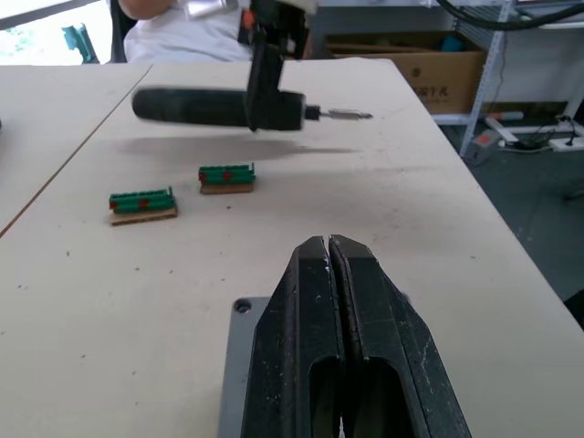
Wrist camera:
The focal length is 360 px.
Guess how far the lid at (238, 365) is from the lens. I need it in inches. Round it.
approx. 6 in
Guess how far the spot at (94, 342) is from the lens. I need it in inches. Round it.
approx. 8 in
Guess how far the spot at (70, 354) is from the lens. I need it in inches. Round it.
approx. 8 in
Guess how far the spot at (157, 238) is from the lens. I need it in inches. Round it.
approx. 11 in
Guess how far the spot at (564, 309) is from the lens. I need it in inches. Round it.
approx. 9 in
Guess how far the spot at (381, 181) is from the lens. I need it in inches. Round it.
approx. 13 in
